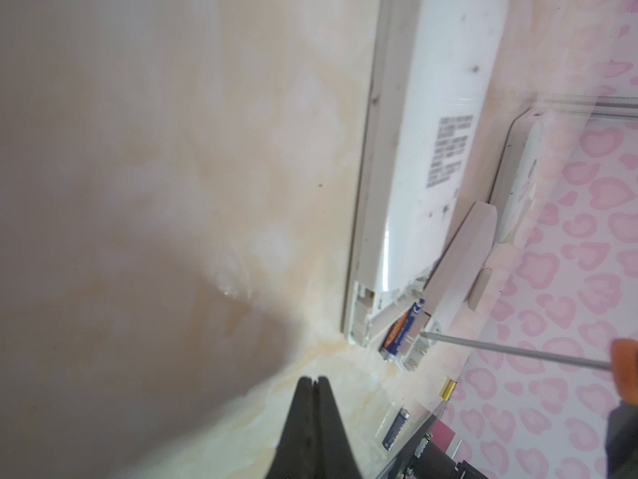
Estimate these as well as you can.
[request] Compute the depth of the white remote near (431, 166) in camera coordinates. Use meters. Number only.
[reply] 0.09
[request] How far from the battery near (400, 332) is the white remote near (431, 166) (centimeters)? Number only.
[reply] 11
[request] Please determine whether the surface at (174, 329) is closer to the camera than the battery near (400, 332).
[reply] Yes
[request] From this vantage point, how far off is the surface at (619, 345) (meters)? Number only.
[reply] 0.10
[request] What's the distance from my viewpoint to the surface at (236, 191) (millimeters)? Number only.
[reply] 60
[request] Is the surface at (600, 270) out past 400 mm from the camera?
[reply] Yes
